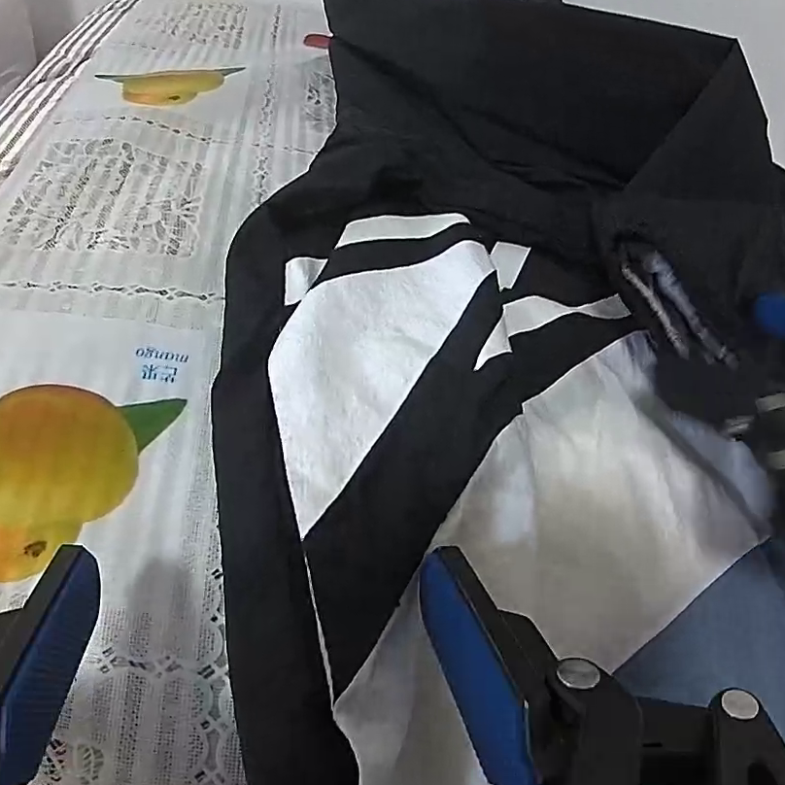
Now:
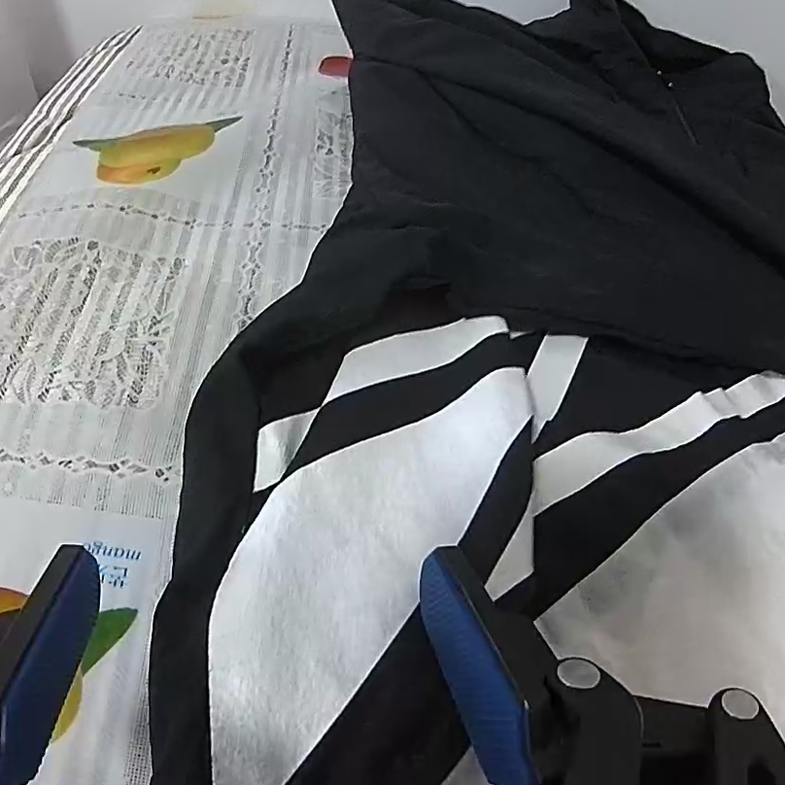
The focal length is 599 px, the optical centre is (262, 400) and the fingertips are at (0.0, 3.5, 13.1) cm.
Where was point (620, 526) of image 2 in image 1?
[566, 360]
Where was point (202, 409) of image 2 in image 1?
[239, 249]
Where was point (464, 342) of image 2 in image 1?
[437, 226]
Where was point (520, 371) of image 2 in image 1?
[482, 247]
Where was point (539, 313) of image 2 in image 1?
[492, 217]
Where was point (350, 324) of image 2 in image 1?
[349, 199]
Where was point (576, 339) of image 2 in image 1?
[522, 247]
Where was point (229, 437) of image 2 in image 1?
[262, 267]
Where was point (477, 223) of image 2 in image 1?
[442, 150]
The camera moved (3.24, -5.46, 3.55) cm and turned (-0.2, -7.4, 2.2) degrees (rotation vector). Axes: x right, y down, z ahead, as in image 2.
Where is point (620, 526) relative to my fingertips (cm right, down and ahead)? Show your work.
Same point in image 1: (566, 360)
Lens distortion: too large to triangulate
Depth ≈ 13.9 cm
Right of the camera ≈ 9.7 cm
Down from the camera ≈ 3.4 cm
Offset = (right, down, depth) - fingertips = (9.7, 3.4, 13.9) - (0.0, 3.5, 13.1) = (9.7, -0.1, 0.8) cm
Is that point where the fingertips would close? no
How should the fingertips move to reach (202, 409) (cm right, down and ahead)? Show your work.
Same point in image 1: (239, 249)
Lens distortion: small
With the camera's turn undone = (239, 249) rotated by (0.2, 7.4, -2.2) degrees = (311, 246)
Shift in y = 246 - 409 = -163 px
Pixels from centre = 246 - 400 = -154 px
Depth = (focal length · move down - pixels from centre · move ahead) / shift = (599 · (-5.46) - (-154) · 3.55) / (-163) = (-3270.54 - (-546.7)) / (-163) = -2723.84 / (-163) = 16.7 cm
Right of the camera = (x - centre x) · depth / focal length = (202 - 262) · 16.7 / 599 = -1.7 cm
Down from the camera = (y - centre y) · depth / focal length = (409 - 400) · 16.7 / 599 = 0.3 cm
Offset = (right, down, depth) - fingertips = (-1.7, 0.3, 16.7) - (0.0, 3.5, 13.1) = (-1.7, -3.2, 3.6) cm
Is that point where the fingertips would close? no
